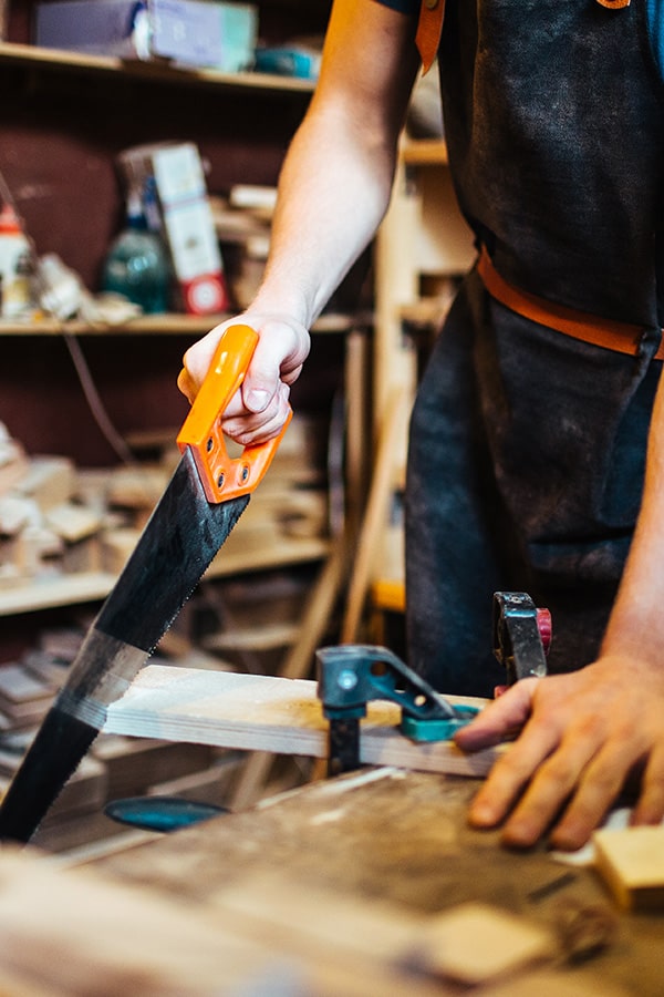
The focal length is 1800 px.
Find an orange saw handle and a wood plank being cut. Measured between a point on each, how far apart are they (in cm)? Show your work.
Orange saw handle: pixel (208, 422), depth ≈ 133.5 cm
Wood plank being cut: pixel (273, 718), depth ≈ 126.1 cm
Difference across the image ≈ 21.6 cm
Depth difference = 133.5 − 126.1 = 7.4 cm
Distance = √(difference across the image² + depth difference²) = √(21.6² + 7.4²) = 22.8 cm
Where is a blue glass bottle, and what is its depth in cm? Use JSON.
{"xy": [138, 263], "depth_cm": 273.4}
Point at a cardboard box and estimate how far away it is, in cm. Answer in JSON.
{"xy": [182, 219], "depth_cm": 269.3}
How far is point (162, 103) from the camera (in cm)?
292.2
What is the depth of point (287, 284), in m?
1.486
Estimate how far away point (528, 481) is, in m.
1.592
